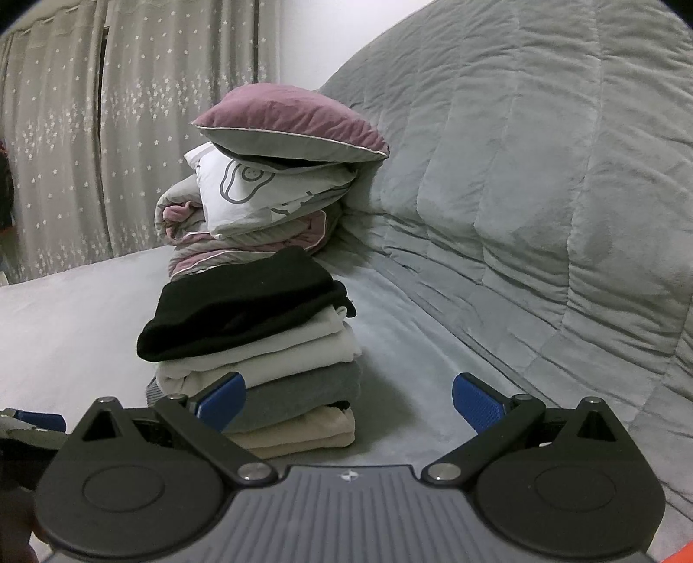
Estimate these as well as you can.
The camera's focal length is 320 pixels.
Question: Along the viewing direction, how far away is the spot at pixel column 245, row 227, in m? Tell me briefly.
Answer: The depth is 0.713 m.

Question: Estimate the extra distance from the camera to the spot at pixel column 326, row 29 compared with the spot at pixel column 530, row 339. (in m) Tell me briefly.
Answer: About 0.862 m further away.

Question: Which one is more distant from the lens: the spot at pixel column 232, row 266 or the spot at pixel column 163, row 248? Tell me briefly.
Answer: It would be the spot at pixel column 163, row 248.

Question: If you measured straight from the spot at pixel column 245, row 227 to the spot at pixel column 163, row 248 with a ruler, what would you get, in m? Tell me briefly.
Answer: I'd say 0.757 m.

Question: Estimate how far from the lens the spot at pixel column 486, row 297 is. (in m) Tell me briefly.
Answer: Roughly 0.409 m from the viewpoint.

Question: How far away does the spot at pixel column 352, row 275 sit from the point where this was shot, in m? Tell me briefly.
Answer: It's 0.709 m away.

Question: What distance is there between the spot at pixel column 486, row 297 and the spot at pixel column 530, row 339, in m? Tell me briefly.
Answer: Estimated: 0.096 m.

